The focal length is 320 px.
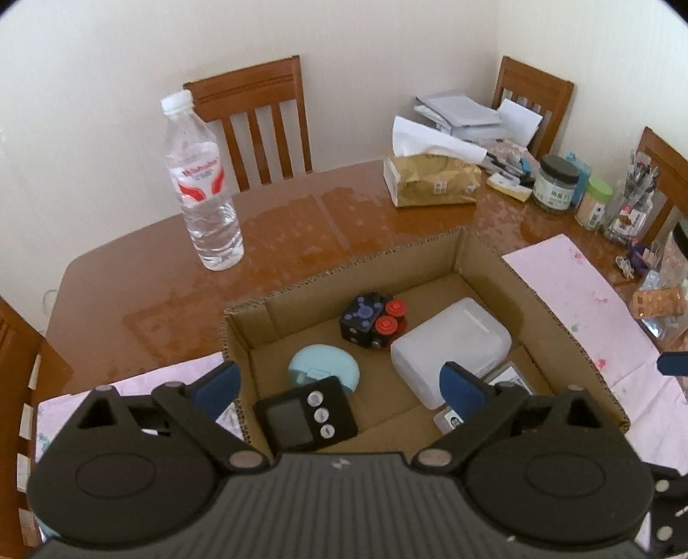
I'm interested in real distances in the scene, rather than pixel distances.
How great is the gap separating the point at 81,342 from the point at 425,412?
16.60 inches

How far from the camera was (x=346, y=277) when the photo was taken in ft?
0.925

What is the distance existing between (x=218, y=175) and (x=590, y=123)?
4.044 ft

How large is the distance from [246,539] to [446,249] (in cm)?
31.0

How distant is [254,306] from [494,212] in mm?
375

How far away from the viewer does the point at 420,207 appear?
1.466 ft

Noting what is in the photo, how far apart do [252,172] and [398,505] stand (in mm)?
1149

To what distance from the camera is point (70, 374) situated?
0.288 meters

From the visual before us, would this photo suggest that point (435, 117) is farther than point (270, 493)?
Yes

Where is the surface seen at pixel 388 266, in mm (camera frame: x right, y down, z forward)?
(44, -21, 295)

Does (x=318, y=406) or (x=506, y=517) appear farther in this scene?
(x=318, y=406)

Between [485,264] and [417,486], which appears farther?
[485,264]

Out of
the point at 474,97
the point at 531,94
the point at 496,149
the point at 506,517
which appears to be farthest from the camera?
the point at 474,97

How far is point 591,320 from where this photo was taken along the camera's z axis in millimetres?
294

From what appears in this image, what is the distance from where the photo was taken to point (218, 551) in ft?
0.110

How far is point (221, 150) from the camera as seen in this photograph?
0.951 meters

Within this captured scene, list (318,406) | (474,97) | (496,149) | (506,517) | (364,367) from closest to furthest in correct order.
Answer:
(506,517)
(318,406)
(364,367)
(496,149)
(474,97)

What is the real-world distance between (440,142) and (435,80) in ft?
3.333

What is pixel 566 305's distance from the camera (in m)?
0.312

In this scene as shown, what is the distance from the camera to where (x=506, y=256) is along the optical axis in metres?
0.370

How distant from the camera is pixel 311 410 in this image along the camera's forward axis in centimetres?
22.7

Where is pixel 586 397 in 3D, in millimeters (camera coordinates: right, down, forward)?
(75, 33, 72)

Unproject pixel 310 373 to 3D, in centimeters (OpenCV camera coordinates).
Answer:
(-2.4, 6.6, 24.8)
